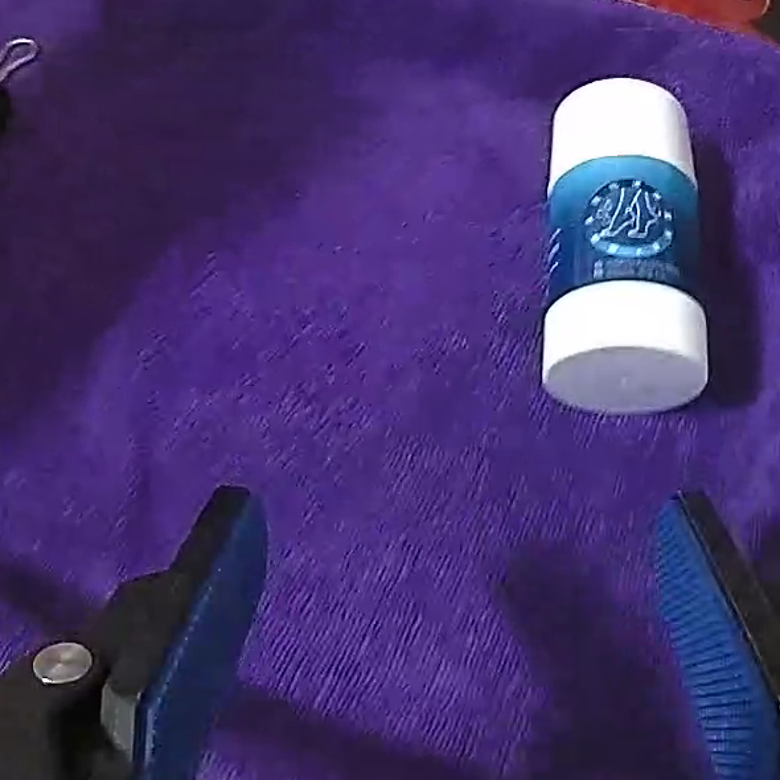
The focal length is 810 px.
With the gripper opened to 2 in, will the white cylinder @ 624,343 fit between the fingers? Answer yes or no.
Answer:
Yes.
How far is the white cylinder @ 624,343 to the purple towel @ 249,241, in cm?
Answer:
Approx. 10.7 cm.
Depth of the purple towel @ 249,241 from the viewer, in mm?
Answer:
Approx. 212 mm.
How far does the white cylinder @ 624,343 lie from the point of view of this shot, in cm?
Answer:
Approx. 15.8 cm.
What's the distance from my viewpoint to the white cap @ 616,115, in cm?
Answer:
Approx. 18.7 cm.
